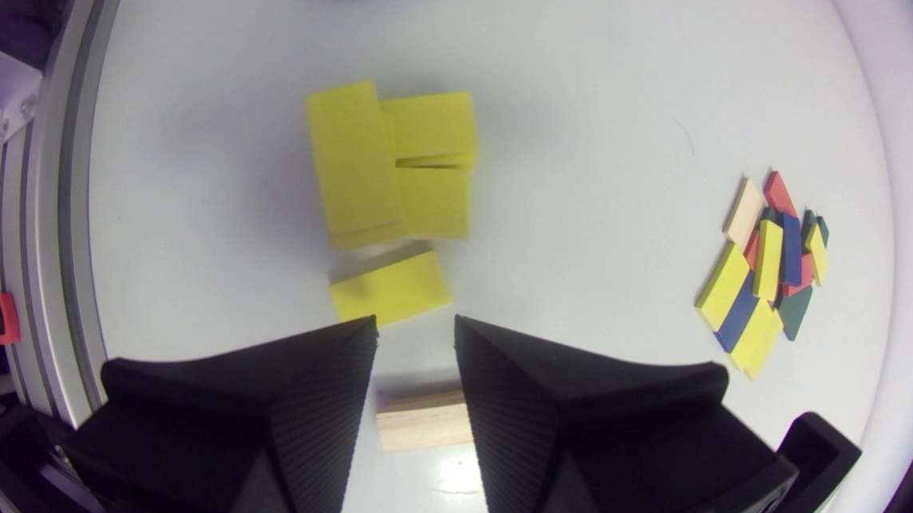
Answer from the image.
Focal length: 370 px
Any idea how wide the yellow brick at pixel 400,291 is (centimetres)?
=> 2.0 centimetres.
